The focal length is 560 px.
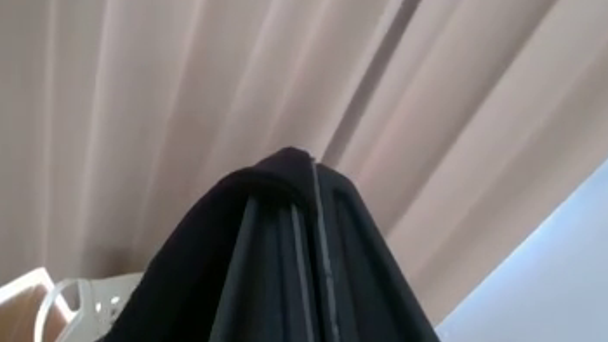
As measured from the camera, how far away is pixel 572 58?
29.57 inches

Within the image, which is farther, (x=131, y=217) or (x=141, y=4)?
(x=131, y=217)

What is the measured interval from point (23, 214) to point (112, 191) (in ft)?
0.763

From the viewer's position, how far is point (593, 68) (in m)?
0.765

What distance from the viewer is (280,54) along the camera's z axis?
2.476ft

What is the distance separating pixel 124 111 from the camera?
2.825ft

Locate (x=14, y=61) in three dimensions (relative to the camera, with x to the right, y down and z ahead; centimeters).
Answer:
(-43.9, -16.7, 83.1)

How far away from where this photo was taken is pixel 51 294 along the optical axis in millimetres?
1126

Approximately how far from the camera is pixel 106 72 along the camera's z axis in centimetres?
78.6

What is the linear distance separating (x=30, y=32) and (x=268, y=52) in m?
0.372

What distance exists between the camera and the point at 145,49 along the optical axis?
802 mm

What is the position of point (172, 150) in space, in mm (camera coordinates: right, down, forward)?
(-220, -34, 935)

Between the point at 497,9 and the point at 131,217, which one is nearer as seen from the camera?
the point at 497,9

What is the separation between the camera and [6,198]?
998 millimetres

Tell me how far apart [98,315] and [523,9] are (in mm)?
790

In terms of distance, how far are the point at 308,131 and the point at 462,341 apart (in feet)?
1.819

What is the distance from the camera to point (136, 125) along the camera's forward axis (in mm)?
899

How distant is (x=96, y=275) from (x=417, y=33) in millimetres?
786

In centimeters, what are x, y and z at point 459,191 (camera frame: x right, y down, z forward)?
(25.2, 3.5, 93.6)

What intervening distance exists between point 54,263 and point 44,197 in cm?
17.4
